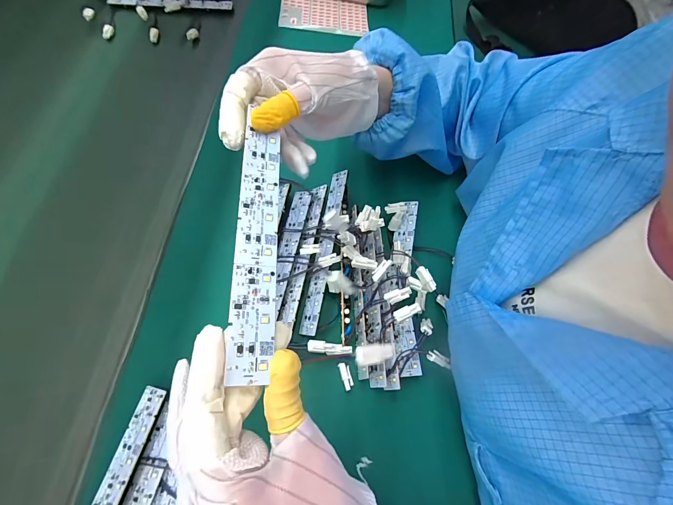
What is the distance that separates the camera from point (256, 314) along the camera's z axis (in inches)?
6.82

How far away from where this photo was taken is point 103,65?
1.532 ft

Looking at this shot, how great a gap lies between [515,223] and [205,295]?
0.982 ft

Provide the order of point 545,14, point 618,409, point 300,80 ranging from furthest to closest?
point 545,14 > point 300,80 > point 618,409

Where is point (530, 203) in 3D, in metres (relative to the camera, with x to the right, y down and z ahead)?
(0.135, -0.034, 0.225)

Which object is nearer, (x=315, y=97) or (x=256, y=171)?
(x=256, y=171)

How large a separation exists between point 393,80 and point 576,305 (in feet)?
0.78

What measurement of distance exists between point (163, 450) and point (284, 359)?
0.20m

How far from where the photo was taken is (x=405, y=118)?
0.31 metres

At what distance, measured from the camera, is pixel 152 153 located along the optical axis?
1.434 ft

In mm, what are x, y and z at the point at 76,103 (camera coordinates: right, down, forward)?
(-353, -202, 438)

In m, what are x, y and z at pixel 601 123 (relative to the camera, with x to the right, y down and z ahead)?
(0.183, -0.089, 0.223)

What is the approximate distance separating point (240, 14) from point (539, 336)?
0.66 meters

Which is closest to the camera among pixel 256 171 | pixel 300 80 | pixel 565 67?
pixel 256 171

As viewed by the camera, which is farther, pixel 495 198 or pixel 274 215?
pixel 495 198

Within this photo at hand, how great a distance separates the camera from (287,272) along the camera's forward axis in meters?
0.35

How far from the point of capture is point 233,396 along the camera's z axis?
0.16 metres

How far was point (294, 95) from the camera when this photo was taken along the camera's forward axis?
23.0 cm

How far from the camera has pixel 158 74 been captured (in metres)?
0.49

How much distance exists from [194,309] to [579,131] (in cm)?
37.2

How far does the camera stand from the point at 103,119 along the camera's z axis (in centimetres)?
44.3

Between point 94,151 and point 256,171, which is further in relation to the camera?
point 94,151

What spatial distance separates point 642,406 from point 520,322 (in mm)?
63
